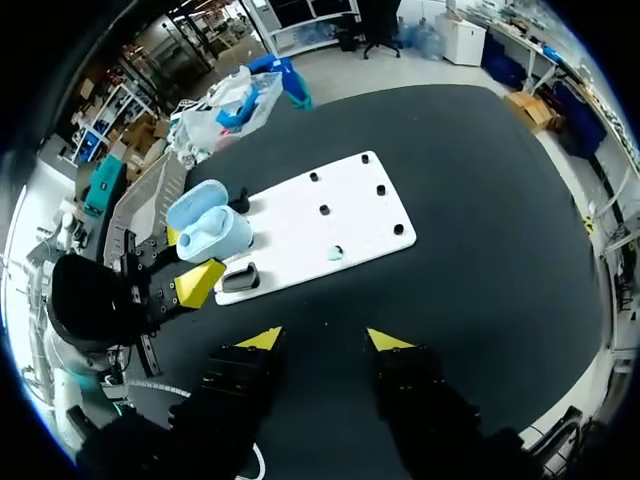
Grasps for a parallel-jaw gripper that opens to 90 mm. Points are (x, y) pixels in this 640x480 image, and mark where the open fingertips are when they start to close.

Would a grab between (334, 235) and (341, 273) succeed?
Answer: Yes

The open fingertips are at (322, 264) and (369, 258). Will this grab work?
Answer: No

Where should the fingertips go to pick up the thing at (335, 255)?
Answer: [[332, 239], [338, 271]]

